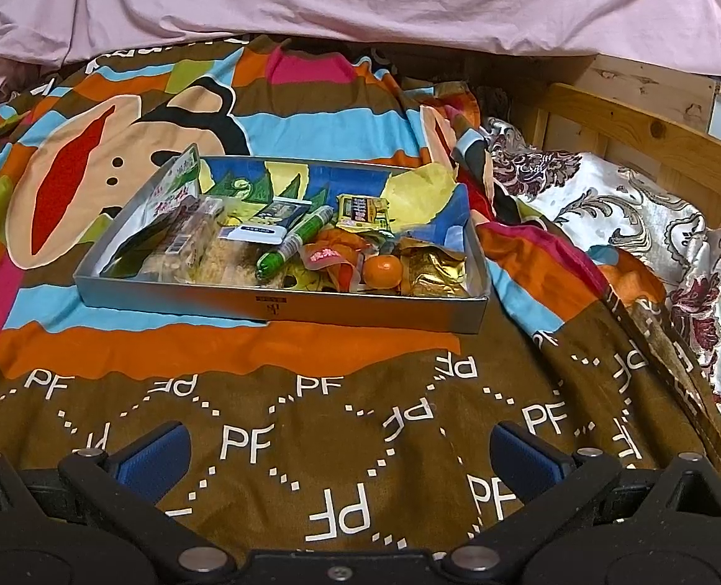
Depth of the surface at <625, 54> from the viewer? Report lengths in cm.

58.1 cm.

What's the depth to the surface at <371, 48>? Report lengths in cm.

71.2 cm.

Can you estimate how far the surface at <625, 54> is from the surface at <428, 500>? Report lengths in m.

0.726 m.

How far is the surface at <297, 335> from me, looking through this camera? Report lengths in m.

0.346 m.

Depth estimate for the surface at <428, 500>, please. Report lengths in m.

0.205 m.

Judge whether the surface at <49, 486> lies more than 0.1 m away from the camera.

Nope.

